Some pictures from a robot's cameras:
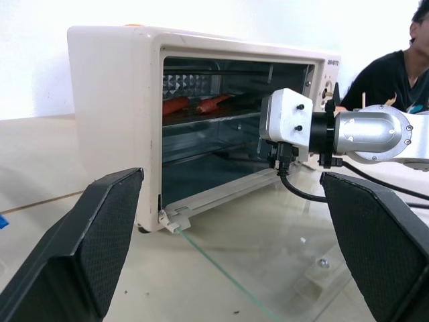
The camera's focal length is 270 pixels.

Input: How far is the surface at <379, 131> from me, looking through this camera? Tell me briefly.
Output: Estimated at 25.3 cm.
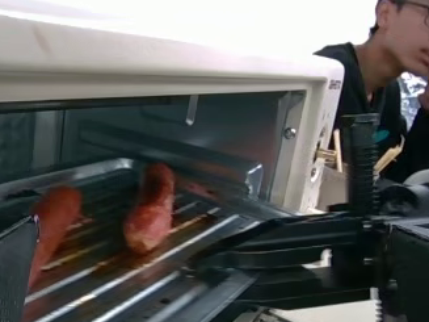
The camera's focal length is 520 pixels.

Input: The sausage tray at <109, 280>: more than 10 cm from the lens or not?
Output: yes
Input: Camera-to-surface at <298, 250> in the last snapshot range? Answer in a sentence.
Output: The surface at <298, 250> in the last snapshot sits about 23.0 cm away.
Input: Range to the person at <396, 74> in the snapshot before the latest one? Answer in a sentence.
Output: I'd say 96.4 cm.
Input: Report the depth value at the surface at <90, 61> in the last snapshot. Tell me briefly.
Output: 12.5 cm.
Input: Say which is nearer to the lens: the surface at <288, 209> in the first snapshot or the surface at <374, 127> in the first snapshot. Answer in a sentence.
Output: That would be the surface at <374, 127> in the first snapshot.
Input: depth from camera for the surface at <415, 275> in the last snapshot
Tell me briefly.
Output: About 9.4 cm from the camera.
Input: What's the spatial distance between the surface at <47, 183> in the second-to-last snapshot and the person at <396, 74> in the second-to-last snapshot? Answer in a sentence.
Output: It comes to 114.1 cm.
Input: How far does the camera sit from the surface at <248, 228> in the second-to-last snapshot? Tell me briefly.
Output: Approximately 31.5 cm.
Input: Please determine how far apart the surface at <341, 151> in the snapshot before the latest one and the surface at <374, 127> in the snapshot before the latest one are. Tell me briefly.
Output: About 3.8 cm, straight-line.
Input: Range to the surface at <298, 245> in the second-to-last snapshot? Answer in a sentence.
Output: It's 29.3 cm away.
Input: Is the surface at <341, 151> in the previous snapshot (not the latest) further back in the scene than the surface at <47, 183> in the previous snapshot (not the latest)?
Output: no
